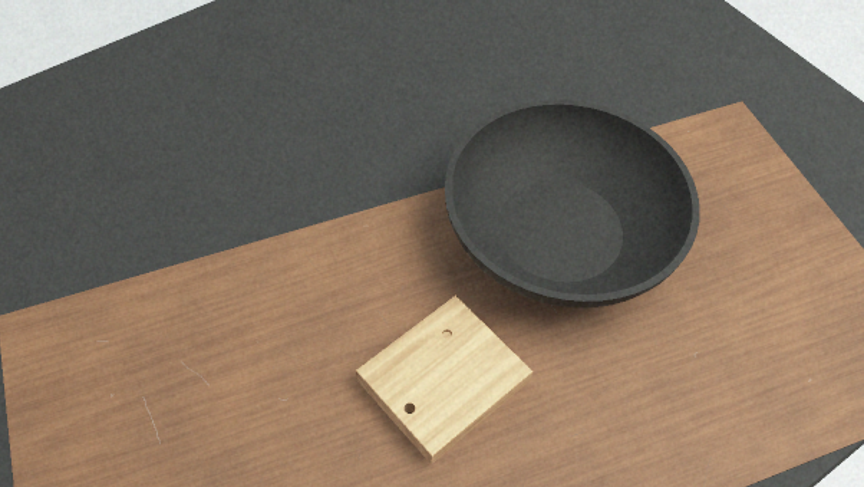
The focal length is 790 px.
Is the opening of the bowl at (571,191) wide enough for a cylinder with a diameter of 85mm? Yes.
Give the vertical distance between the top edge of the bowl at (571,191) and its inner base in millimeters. 45mm.
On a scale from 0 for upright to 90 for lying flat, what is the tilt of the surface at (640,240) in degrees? 55 deg.
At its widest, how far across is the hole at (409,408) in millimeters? 7mm.
